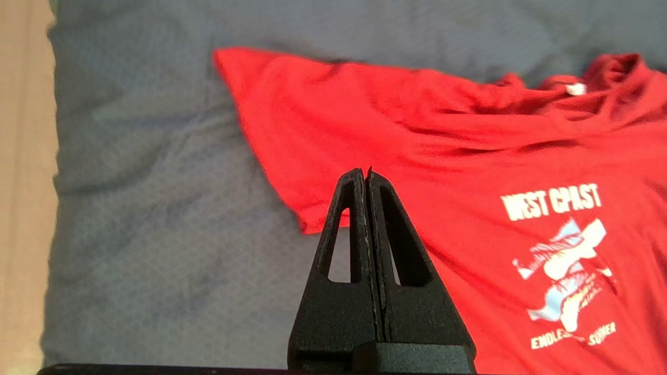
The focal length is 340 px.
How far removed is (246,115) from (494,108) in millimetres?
220

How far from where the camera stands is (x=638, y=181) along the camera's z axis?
386mm

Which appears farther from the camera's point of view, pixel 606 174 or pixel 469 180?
pixel 606 174

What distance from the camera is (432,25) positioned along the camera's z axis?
30.8cm

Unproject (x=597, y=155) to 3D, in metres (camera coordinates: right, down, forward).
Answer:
(0.291, -0.039, 0.367)

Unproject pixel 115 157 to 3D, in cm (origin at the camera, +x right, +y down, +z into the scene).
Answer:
(-15.0, -2.4, 23.6)

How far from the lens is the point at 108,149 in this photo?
0.774 feet

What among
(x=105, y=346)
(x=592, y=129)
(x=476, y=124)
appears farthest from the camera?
(x=592, y=129)

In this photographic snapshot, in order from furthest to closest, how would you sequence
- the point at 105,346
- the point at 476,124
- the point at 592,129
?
the point at 592,129 > the point at 476,124 > the point at 105,346

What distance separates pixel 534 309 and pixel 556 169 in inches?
5.74

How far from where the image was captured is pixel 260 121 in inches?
9.67

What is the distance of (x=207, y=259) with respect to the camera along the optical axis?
0.800ft

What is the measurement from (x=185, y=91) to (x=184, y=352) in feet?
0.609

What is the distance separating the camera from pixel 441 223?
0.302 meters

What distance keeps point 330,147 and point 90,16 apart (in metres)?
0.191

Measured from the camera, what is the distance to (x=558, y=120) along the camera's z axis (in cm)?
32.6

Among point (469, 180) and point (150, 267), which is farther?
point (469, 180)

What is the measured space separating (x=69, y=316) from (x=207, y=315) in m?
0.097

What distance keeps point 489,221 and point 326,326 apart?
29.2 centimetres

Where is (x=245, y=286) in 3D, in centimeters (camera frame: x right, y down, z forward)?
(-6.4, 7.0, 25.2)

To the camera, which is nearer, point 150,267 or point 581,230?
point 150,267

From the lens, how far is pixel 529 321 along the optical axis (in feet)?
1.106

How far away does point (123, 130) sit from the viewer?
0.772 feet
